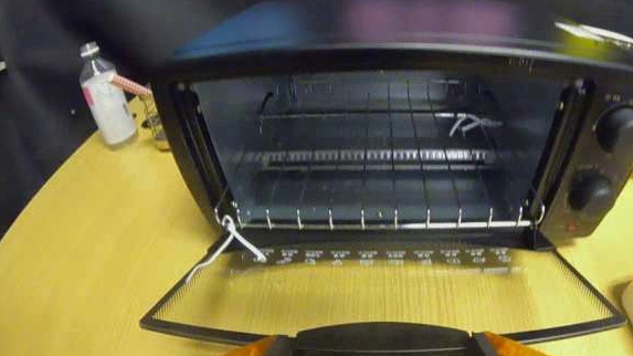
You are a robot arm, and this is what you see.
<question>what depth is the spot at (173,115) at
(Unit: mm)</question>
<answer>221 millimeters</answer>
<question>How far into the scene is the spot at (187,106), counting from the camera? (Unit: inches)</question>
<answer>8.8 inches</answer>
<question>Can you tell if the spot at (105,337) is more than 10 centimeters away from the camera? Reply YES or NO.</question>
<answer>YES</answer>
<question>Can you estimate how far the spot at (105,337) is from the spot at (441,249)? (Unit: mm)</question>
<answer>313 millimeters</answer>
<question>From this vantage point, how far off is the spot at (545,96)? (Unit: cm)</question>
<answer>20.9 centimeters</answer>
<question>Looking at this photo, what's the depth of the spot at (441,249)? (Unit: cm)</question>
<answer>28.6 centimeters</answer>
